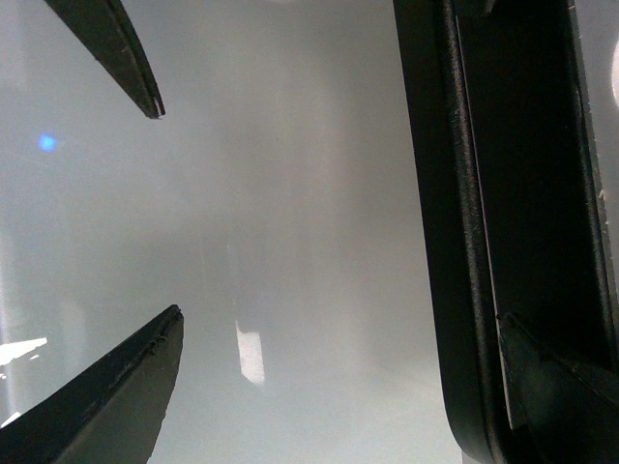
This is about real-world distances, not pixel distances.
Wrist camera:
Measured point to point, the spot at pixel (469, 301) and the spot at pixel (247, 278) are 16 cm apart.
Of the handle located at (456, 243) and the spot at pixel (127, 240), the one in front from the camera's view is the handle located at (456, 243).
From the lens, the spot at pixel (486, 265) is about 8 cm away.
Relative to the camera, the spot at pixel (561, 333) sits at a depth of 9 cm.
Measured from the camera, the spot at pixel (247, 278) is 23 cm away.
